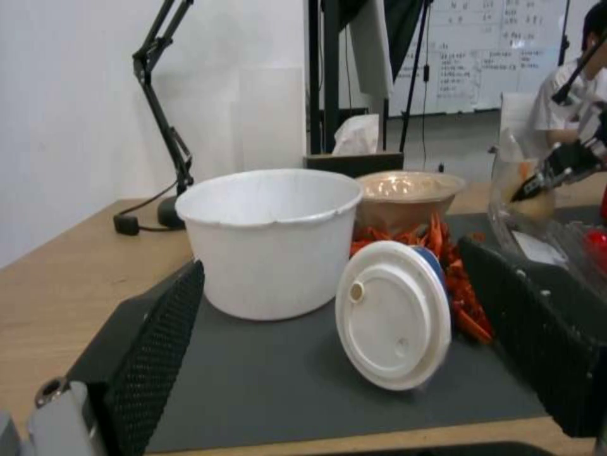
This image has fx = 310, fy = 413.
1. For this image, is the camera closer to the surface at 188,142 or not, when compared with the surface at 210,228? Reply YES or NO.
NO
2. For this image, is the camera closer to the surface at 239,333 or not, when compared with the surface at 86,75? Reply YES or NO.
YES
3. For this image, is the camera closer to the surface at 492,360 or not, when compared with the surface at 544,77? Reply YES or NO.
YES
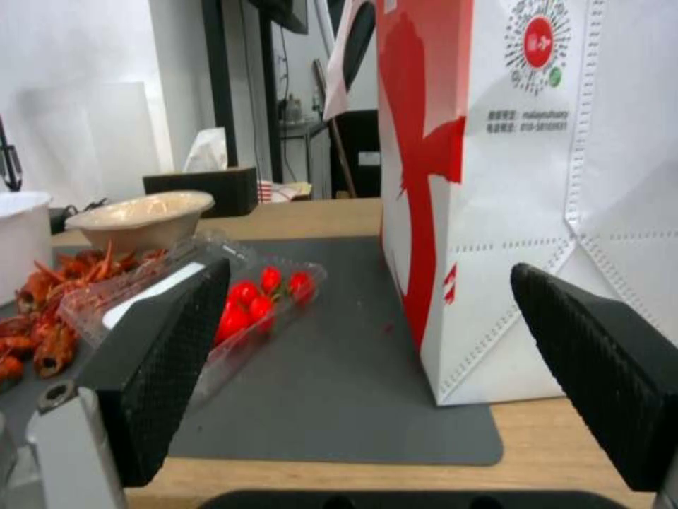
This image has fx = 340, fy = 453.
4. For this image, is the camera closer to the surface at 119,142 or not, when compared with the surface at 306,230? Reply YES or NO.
NO
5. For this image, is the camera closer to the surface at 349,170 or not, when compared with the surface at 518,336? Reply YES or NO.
NO
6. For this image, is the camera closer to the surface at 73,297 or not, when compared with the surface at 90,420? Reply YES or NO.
NO
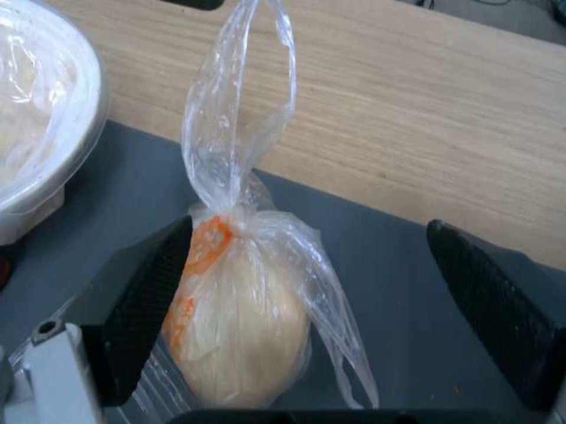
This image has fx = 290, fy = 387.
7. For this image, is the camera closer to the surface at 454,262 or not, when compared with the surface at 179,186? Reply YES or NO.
YES
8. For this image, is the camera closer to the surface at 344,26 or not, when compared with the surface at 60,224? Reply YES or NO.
NO
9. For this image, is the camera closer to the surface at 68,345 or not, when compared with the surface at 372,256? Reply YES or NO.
YES
